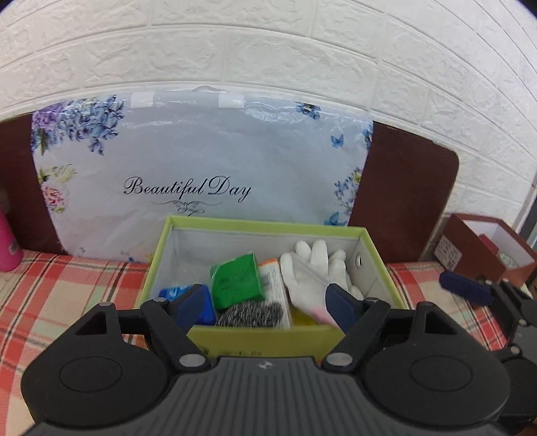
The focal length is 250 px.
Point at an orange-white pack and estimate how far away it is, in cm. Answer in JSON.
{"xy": [275, 288], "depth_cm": 28.5}
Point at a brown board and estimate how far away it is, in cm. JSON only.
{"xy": [406, 188], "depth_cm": 34.8}
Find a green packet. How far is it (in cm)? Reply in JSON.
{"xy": [236, 280], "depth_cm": 28.6}
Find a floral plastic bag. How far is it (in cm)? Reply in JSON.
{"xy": [201, 161], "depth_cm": 28.9}
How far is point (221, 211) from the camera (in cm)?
33.2
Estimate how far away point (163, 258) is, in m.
0.27
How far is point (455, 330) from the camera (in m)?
0.06
